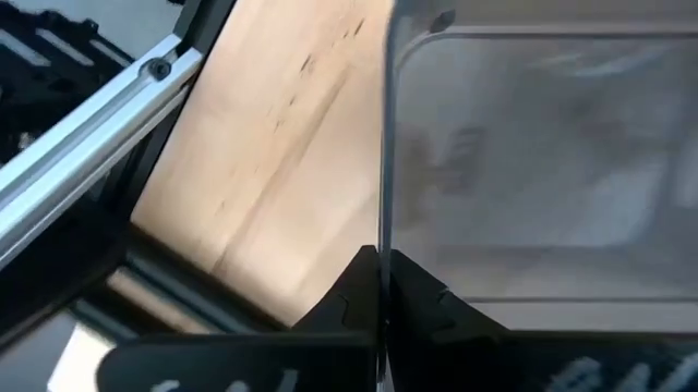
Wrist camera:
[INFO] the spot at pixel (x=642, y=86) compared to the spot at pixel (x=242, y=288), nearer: spot at pixel (x=642, y=86)
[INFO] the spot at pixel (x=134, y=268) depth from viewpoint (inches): 8.2
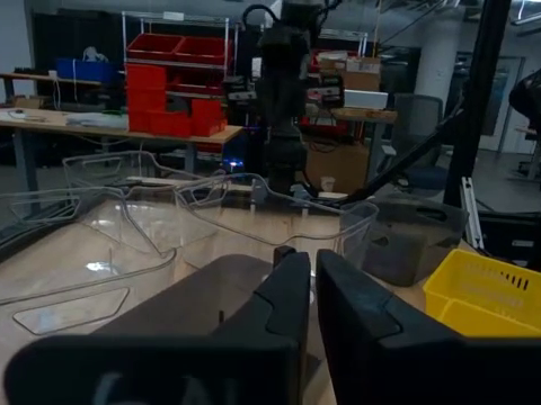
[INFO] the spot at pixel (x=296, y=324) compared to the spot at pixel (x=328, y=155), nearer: spot at pixel (x=296, y=324)
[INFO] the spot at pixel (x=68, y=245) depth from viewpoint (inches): 22.3
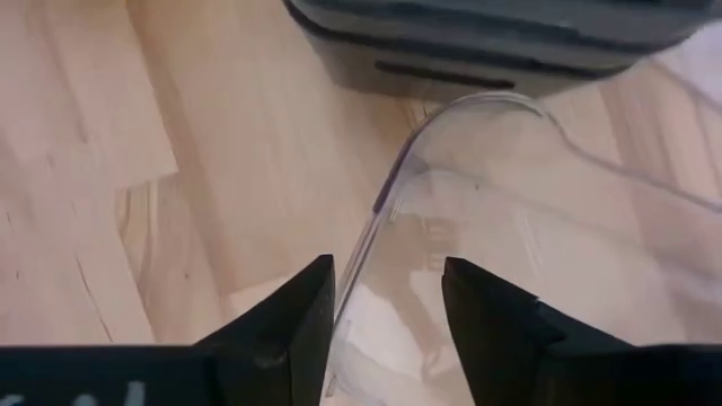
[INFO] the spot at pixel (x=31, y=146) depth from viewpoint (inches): 8.4
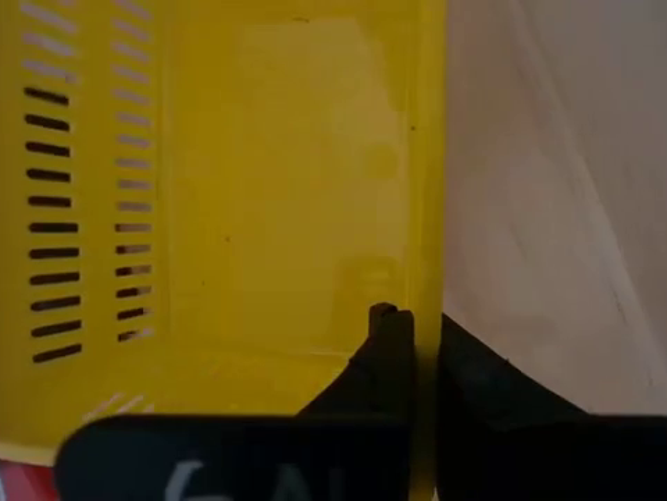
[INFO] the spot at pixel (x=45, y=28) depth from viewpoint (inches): 6.7
